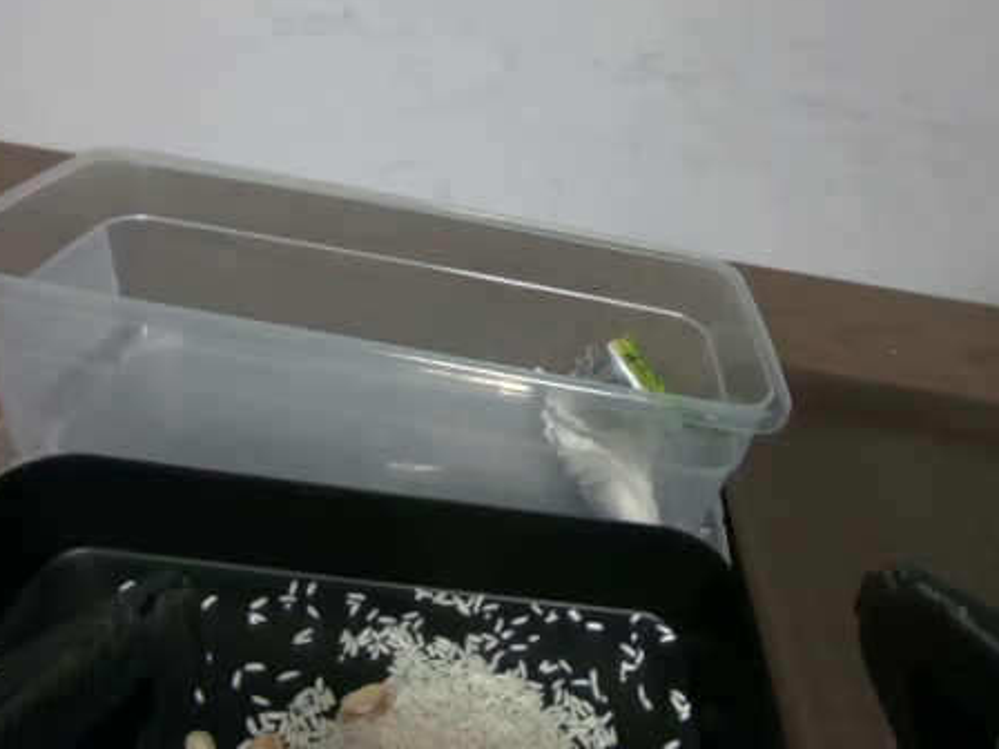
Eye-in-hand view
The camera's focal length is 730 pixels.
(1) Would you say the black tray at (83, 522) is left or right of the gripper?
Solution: left
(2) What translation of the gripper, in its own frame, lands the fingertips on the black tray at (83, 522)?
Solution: 166 millimeters left, 104 millimeters down and 141 millimeters forward
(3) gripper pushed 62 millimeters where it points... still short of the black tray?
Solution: Yes
